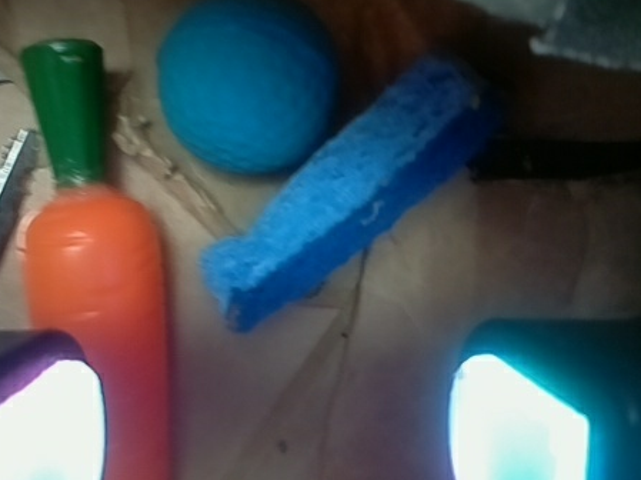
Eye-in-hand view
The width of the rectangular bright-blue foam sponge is 2 cm.
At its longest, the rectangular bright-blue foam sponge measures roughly 7 cm.
